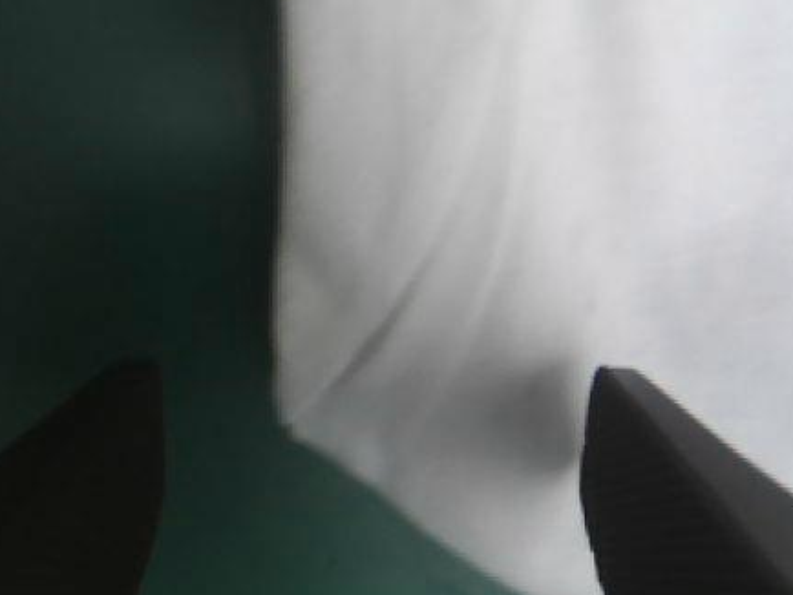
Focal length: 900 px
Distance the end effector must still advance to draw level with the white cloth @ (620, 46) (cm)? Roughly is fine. 2
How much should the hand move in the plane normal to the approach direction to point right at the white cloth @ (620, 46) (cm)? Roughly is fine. right by 3 / up by 5
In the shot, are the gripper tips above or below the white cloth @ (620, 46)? below
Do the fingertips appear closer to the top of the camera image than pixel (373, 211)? no
